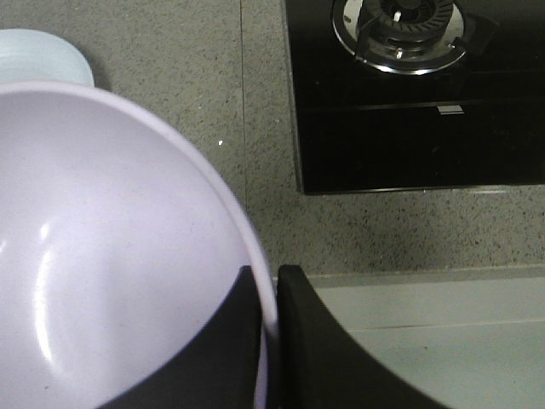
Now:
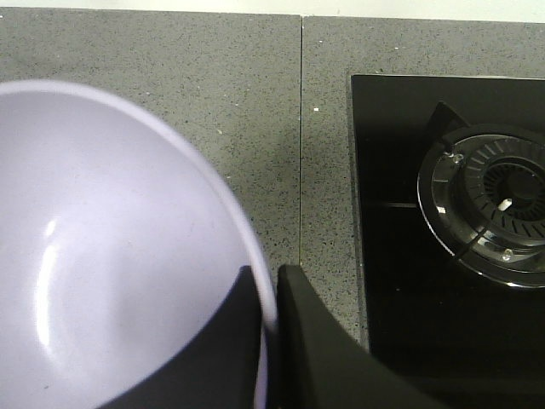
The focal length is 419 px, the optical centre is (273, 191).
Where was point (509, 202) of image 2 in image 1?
[399, 13]
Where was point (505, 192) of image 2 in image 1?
[396, 8]
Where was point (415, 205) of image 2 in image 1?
[331, 31]
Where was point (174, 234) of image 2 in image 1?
moved
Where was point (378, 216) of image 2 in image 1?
[302, 39]
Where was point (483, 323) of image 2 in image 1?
[381, 98]
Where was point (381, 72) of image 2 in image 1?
out of view
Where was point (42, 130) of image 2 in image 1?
out of view
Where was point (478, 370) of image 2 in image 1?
[376, 126]
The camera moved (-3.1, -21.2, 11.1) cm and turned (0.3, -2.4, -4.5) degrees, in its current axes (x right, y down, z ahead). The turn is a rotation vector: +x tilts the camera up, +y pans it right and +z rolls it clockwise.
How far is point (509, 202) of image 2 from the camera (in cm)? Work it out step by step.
Same point in image 1: (399, 13)
Lens distortion: small
Corrected for the turn = (399, 13) rotated by (-0.3, 2.4, 4.5) degrees = (432, 24)
Shift in y = 24 - 202 = -178 px
Pixels from centre = 24 - 191 = -167 px
Depth = (focal length * move down - pixels from centre * move ahead) / shift = (419 * (-21.2) - (-167) * 11.1) / (-178) = (-8882.8 - (-1853.7)) / (-178) = -7029.1 / (-178) = 39.5 cm
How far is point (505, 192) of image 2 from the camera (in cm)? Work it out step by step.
Same point in image 1: (396, 8)
Lens distortion: small
Corrected for the turn = (396, 8) rotated by (-0.3, 2.4, 4.5) degrees = (429, 19)
Shift in y = 19 - 192 = -173 px
Pixels from centre = 19 - 191 = -172 px
Depth = (focal length * move down - pixels from centre * move ahead) / shift = (419 * (-21.2) - (-172) * 11.1) / (-173) = (-8882.8 - (-1909.2)) / (-173) = -6973.6 / (-173) = 40.3 cm
